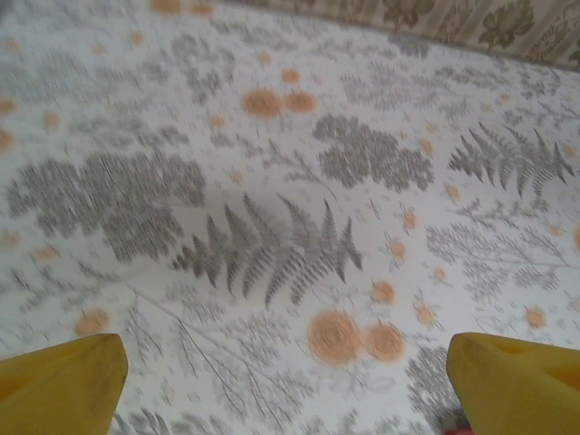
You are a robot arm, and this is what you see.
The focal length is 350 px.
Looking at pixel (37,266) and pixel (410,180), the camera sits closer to pixel (37,266).
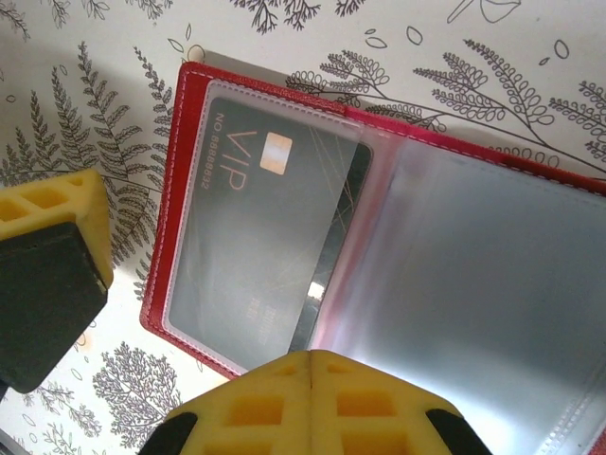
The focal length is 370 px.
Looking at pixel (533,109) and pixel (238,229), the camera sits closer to pixel (533,109).
